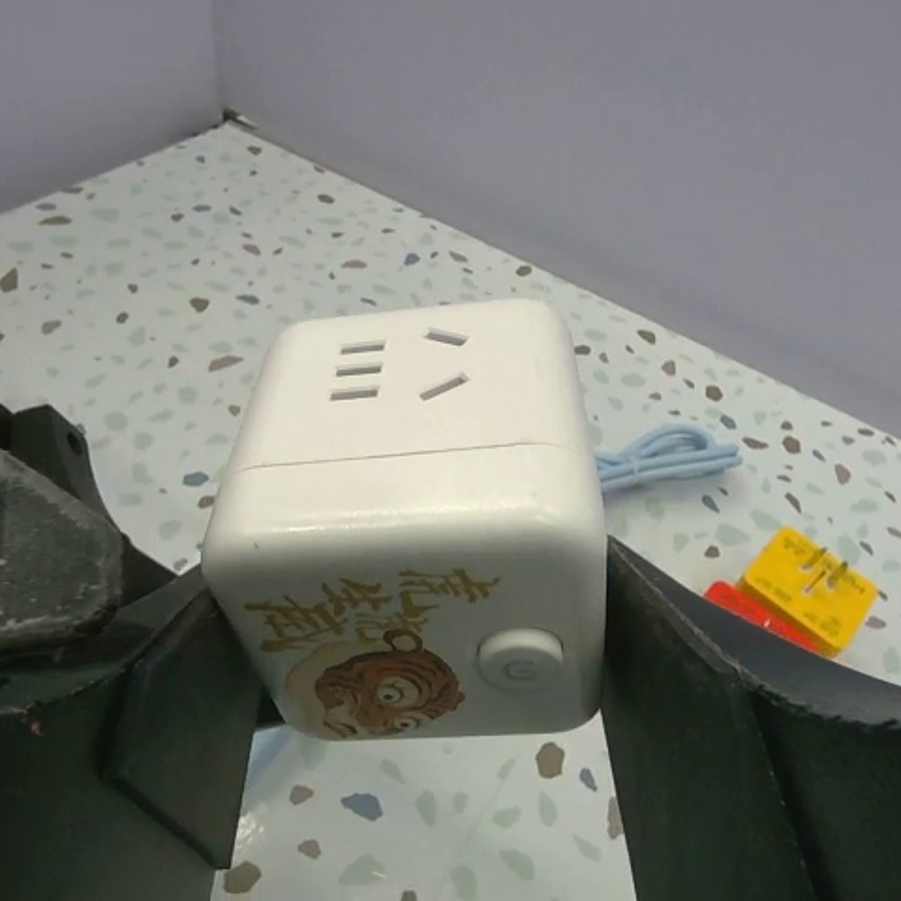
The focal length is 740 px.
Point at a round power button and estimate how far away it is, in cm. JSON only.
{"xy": [519, 657], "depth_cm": 11.0}
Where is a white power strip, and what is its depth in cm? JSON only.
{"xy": [406, 543], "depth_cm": 9.8}
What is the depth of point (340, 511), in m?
0.099
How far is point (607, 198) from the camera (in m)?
0.644
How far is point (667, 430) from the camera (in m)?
0.521
